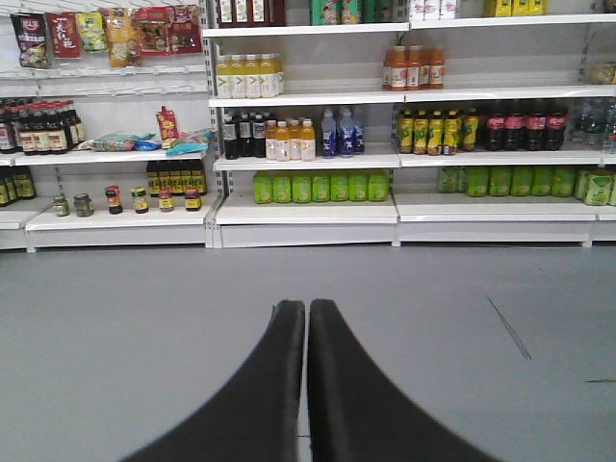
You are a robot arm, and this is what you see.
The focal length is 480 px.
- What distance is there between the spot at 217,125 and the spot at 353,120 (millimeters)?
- It comes to 738 millimeters.
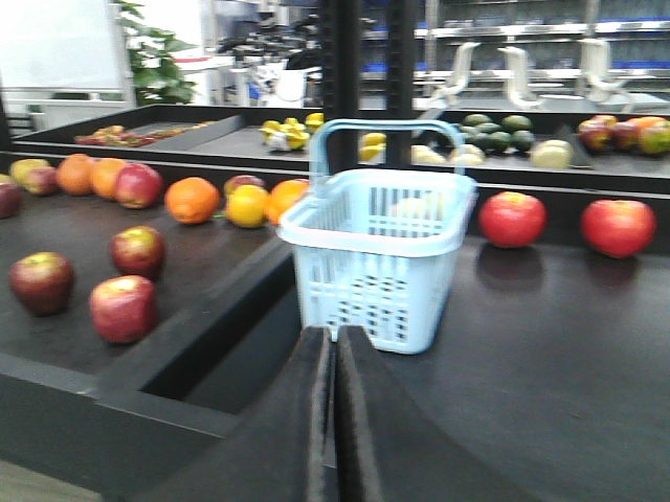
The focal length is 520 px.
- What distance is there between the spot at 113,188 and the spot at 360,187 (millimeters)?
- It comes to 651 millimeters.
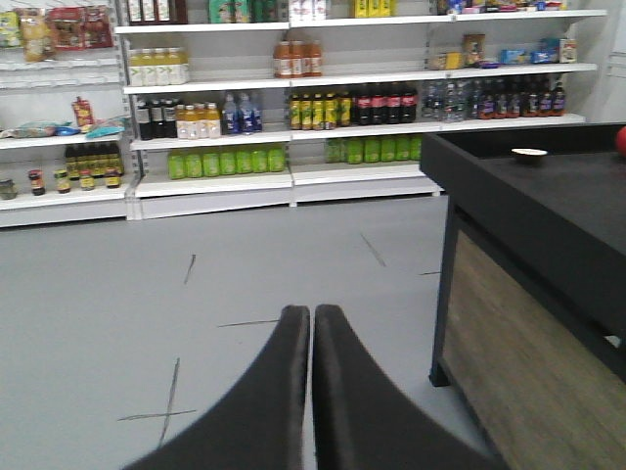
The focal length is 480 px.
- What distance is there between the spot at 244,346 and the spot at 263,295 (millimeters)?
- It comes to 337 millimeters.
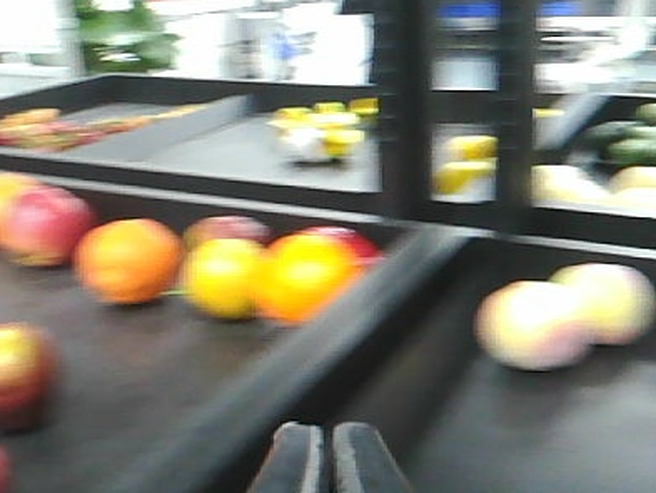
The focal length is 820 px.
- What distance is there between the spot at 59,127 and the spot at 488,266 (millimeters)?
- It comes to 1128 millimeters.
